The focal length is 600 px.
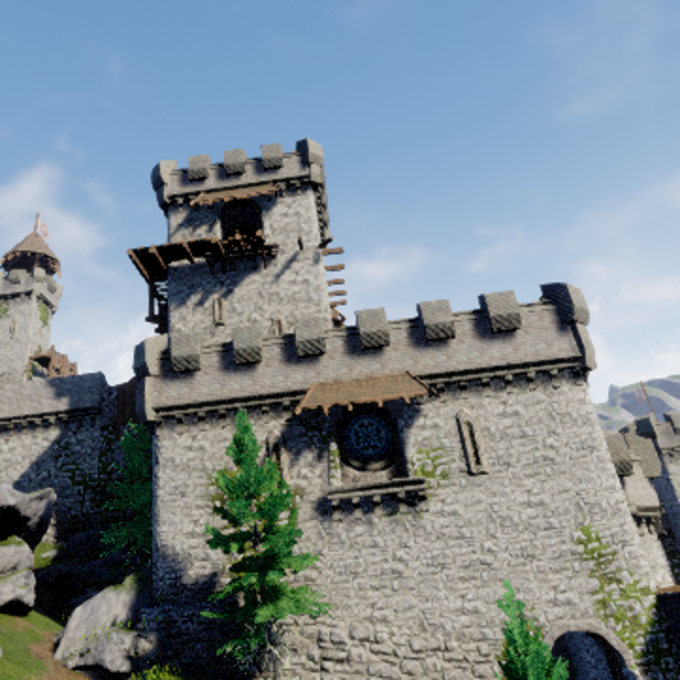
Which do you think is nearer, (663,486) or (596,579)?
(596,579)

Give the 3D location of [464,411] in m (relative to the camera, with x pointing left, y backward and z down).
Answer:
(-5.29, -28.04, 2.98)

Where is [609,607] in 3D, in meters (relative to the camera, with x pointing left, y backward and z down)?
(-9.87, -25.47, 9.81)

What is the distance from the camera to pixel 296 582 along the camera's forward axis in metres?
25.8

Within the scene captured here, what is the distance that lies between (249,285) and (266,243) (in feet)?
9.73

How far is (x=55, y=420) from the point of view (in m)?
41.9

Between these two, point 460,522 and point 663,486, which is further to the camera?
point 663,486

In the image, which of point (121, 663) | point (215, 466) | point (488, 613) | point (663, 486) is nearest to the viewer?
point (121, 663)

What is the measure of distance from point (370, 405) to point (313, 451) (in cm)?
339

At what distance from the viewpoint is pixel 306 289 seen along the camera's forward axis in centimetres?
3648

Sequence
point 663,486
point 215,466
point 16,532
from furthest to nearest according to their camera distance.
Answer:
point 663,486
point 16,532
point 215,466

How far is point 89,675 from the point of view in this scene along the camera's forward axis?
23680 mm

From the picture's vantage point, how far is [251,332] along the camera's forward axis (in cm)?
2870

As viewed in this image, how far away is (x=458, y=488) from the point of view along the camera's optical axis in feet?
88.7

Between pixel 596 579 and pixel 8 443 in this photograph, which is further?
pixel 8 443

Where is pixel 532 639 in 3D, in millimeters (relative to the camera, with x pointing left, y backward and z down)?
(-5099, -18469, 8060)

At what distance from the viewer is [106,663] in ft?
76.7

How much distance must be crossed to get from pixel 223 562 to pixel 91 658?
5911 mm

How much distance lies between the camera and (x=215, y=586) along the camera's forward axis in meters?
25.8

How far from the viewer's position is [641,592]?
2564cm

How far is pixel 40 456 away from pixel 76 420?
10.7 feet

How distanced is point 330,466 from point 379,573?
14.8 ft

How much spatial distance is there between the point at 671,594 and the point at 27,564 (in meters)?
27.5
